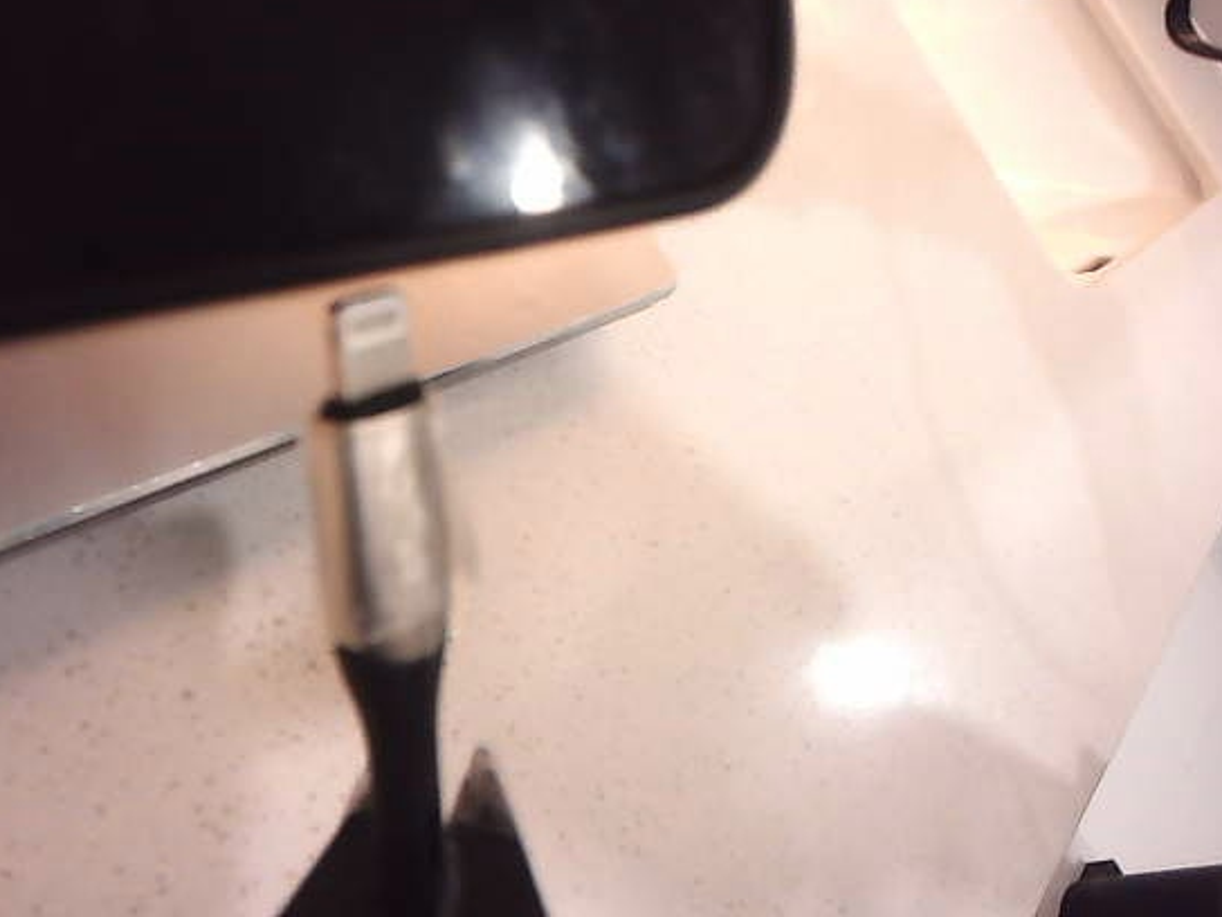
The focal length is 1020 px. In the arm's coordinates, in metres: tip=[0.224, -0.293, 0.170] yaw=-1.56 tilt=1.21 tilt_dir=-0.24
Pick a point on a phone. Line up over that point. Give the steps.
Phone: at (245, 41)
Going straight down, the gripper lands at: (136, 912)
Error right in the picture: about -0.042 m (measured in the arm's xy plane; from this camera angle, the point appears right of the landing spot)
Error up in the picture: about 0.025 m
Picture right, in the arm's axes = (cos(yaw), sin(yaw)) = (cos(-1.56), sin(-1.56)) = (0.011, -1.000)
Picture up, in the arm's axes = (-sin(yaw), cos(yaw)) = (1.000, 0.011)
Move = error right * picture right + error up * picture up = -0.042 * (0.011, -1.000) + 0.025 * (1.000, 0.011) = (0.025, 0.042) m
New position = tip + move = (0.224, -0.293) + (0.025, 0.042) = (0.249, -0.251) m
Length of the move = sqrt(0.025^2 + 0.042^2) = 0.049 m
Lined up before the move (within 0.02 m)? 0.049 >= 0.02, so no
